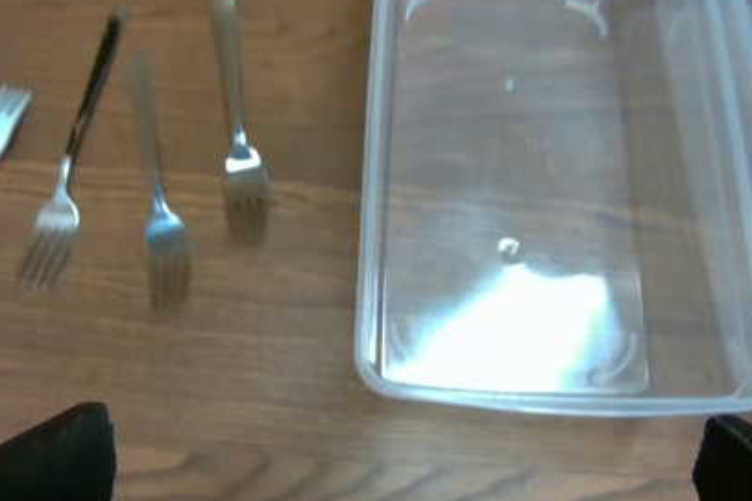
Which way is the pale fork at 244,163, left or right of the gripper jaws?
left

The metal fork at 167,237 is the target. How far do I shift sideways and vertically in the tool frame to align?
left 14.3 cm, then down 9.3 cm

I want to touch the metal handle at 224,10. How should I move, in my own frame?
left 12.9 cm, then up 2.1 cm, then forward 36.8 cm

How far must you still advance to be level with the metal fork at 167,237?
24.4 cm

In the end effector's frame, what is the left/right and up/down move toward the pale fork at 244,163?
left 10.2 cm, then down 6.0 cm

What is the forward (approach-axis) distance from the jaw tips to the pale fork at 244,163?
28.1 cm

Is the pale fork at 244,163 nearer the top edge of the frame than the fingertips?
yes

